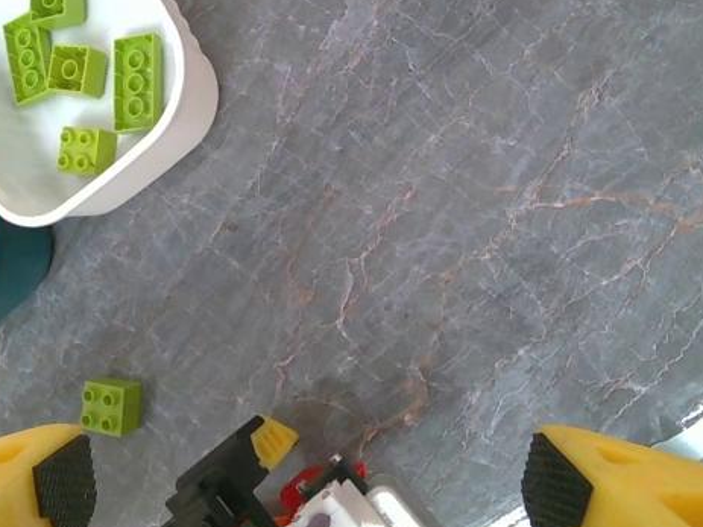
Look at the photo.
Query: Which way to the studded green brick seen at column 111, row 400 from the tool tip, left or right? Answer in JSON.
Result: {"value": "left"}
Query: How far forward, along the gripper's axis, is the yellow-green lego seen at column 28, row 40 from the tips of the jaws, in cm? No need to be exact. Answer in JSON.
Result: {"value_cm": 37}
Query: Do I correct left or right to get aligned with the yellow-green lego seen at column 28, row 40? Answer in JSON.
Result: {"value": "left"}
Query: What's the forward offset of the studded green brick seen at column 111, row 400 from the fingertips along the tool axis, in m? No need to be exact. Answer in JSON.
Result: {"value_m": 0.22}
